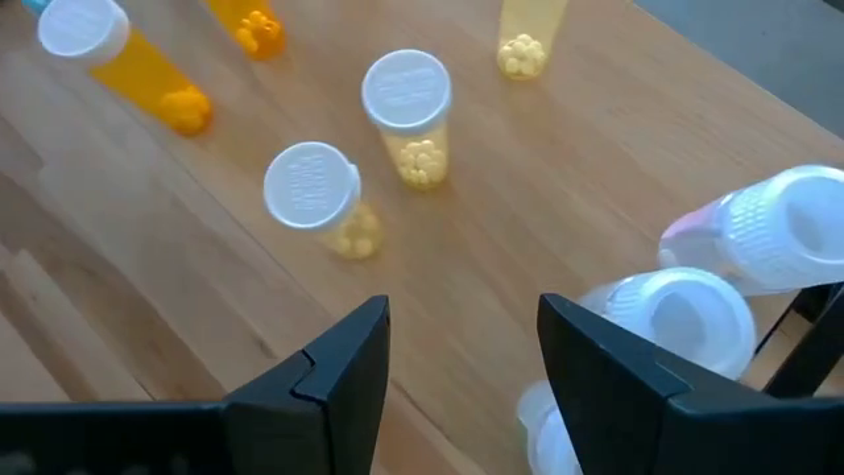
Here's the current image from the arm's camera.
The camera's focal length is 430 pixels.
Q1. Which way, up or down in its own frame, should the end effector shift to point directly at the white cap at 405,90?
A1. Up

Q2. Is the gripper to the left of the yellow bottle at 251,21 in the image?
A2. No

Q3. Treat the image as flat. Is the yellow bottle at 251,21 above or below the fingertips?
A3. Above

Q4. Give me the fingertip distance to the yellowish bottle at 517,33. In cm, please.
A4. 11.7 centimetres

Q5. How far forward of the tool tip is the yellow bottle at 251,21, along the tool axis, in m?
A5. 0.111 metres

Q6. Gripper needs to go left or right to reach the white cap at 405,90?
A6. Left

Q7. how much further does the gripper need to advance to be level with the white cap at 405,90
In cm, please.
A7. 3.6 centimetres

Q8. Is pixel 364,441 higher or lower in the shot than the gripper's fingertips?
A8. Lower

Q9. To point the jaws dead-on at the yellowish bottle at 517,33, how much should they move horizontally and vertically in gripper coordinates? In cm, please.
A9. 2.4 centimetres to the right, then 7.2 centimetres up

